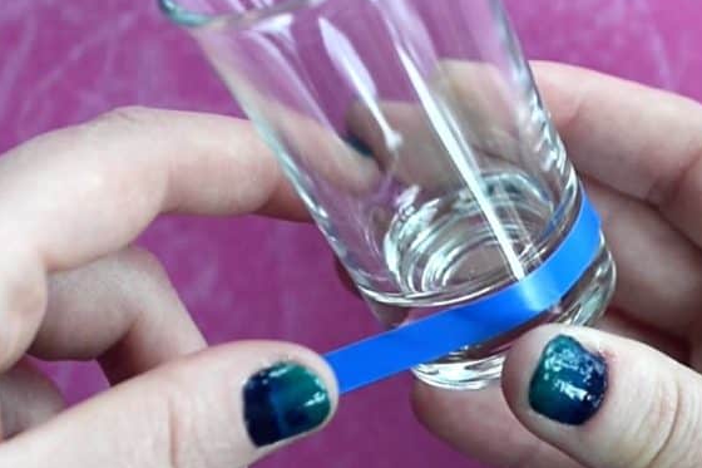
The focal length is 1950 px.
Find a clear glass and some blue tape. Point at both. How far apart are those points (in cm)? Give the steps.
Clear glass: at (386, 80), depth: about 27.0 cm
Blue tape: at (471, 313), depth: about 28.3 cm
Difference in the image plane: about 3.5 cm
Depth difference = 28.3 - 27.0 = 1.3 cm
Total distance = sqrt(difference in the image plane^2 + depth difference^2) = sqrt(3.5^2 + 1.3^2) = 3.7 cm
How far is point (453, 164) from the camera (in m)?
0.290
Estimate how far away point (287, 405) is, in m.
0.270
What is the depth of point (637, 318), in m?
0.366
